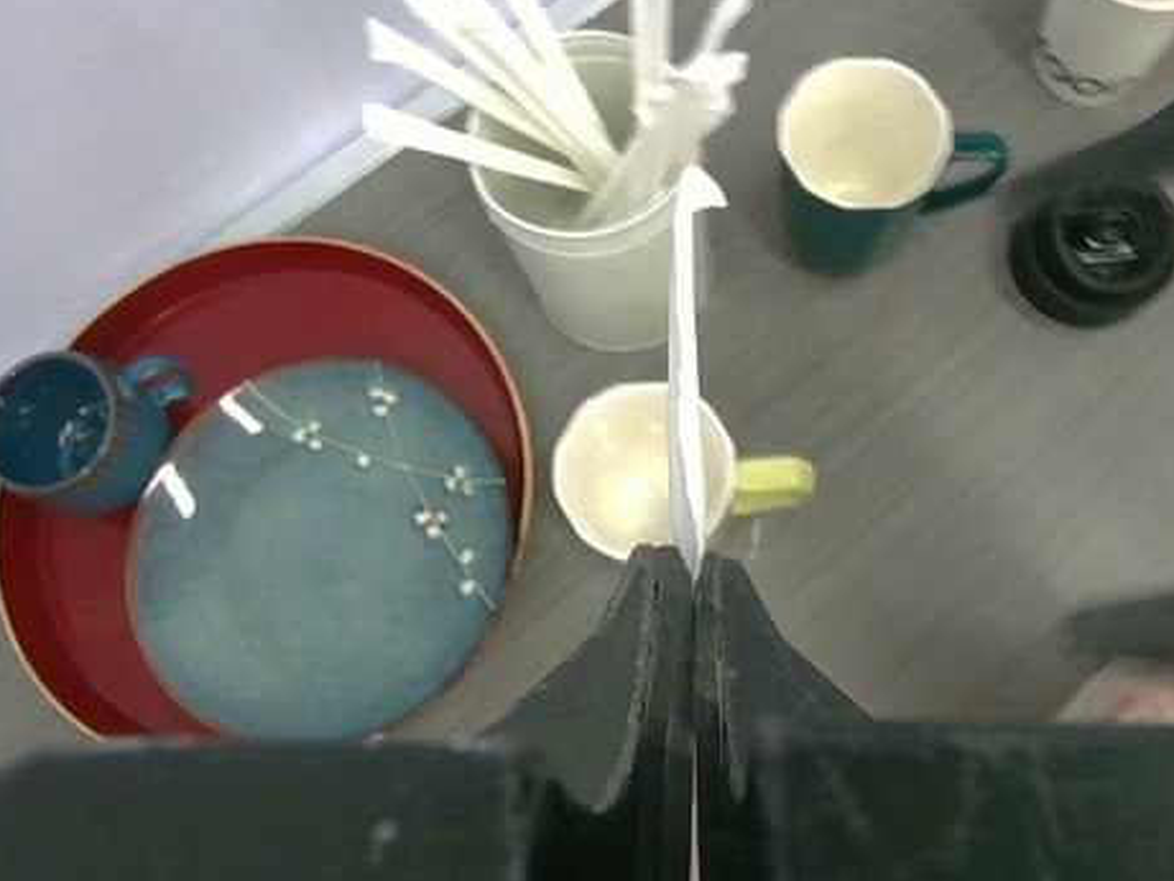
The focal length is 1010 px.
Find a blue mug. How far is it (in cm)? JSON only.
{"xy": [67, 417], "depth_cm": 54.6}
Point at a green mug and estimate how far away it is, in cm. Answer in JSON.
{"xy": [863, 157], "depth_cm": 53.2}
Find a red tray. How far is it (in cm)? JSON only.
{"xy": [49, 591], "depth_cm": 55.8}
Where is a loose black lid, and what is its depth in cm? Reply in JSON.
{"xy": [1093, 246], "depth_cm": 54.9}
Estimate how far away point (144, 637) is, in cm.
52.5
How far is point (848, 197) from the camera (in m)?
0.554
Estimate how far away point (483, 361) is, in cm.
57.4
